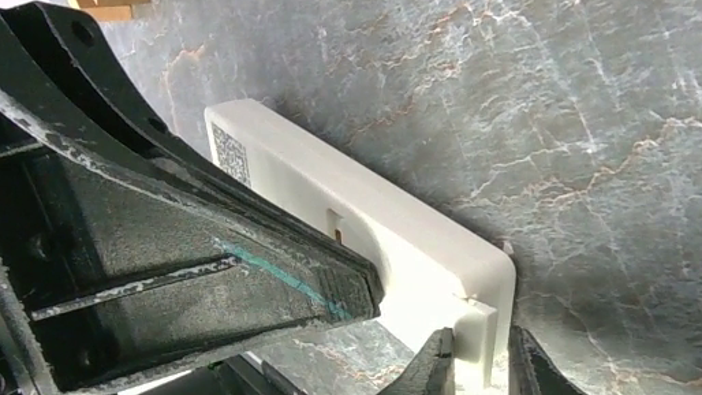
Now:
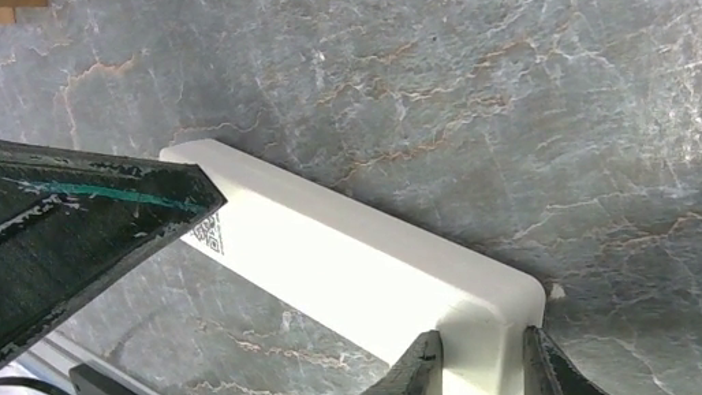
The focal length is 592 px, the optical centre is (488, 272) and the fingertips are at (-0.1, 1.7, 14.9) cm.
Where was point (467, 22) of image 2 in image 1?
out of view
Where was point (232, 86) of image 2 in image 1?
[268, 64]
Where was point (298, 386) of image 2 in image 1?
[332, 338]
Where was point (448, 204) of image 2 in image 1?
[421, 165]
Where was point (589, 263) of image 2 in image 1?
[529, 220]
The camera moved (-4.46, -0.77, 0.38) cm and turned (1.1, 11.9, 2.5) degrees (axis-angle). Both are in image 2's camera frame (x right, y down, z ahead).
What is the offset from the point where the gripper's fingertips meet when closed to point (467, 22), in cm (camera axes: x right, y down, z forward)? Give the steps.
In image 1: out of view, so can't triangulate
Depth by eye: about 13.7 cm
Right of the camera = (x - centre x) * depth / focal length = (467 - 488) * 13.7 / 592 = -0.5 cm
Down from the camera = (y - centre y) * depth / focal length = (22 - 272) * 13.7 / 592 = -5.8 cm
From the fingertips = (right, down, depth) - fingertips = (-0.5, -5.8, 13.7) - (-0.1, 1.7, 14.9) = (-0.4, -7.5, -1.2) cm
Between the fingers? no
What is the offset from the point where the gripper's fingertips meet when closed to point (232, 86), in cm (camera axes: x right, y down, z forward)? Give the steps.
In image 1: (268, 64)
Lens distortion: small
Corrected for the turn = (268, 64) rotated by (-1.1, -11.9, -2.5) degrees = (106, 68)
Shift in x = 106 - 232 = -126 px
Pixels from centre = 106 - 488 = -382 px
Depth = (focal length * move right - pixels from centre * move ahead) / shift = (592 * (-4.46) - (-382) * 0.38) / (-126) = (-2640.32 - (-145.16)) / (-126) = -2495.16 / (-126) = 19.8 cm
Right of the camera = (x - centre x) * depth / focal length = (232 - 488) * 19.8 / 592 = -8.6 cm
Down from the camera = (y - centre y) * depth / focal length = (86 - 272) * 19.8 / 592 = -6.2 cm
From the fingertips = (right, down, depth) - fingertips = (-8.6, -6.2, 19.8) - (-0.1, 1.7, 14.9) = (-8.5, -7.9, 4.9) cm
Between the fingers? no
